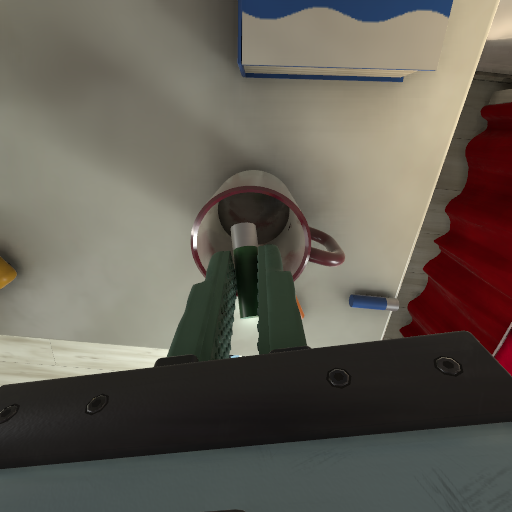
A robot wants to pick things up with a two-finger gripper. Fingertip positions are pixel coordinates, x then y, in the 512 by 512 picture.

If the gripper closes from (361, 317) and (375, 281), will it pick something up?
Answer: Yes

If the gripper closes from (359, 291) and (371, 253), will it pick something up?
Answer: No

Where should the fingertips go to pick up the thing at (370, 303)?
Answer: [[368, 314], [376, 286]]

